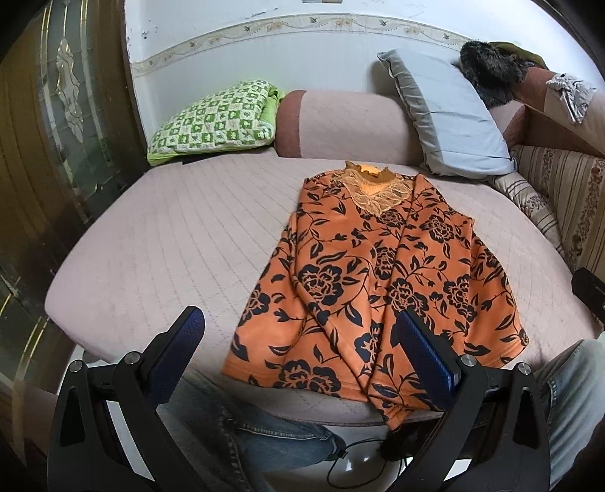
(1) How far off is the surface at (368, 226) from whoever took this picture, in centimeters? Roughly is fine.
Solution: 43 cm
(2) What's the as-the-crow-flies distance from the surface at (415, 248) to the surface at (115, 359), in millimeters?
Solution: 511 mm
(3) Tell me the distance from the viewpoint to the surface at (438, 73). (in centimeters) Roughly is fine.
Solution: 56 cm
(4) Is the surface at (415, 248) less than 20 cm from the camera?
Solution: nope
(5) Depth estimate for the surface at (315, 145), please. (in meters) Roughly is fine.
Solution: 0.74 m
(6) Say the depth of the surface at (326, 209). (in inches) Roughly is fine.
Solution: 16 in
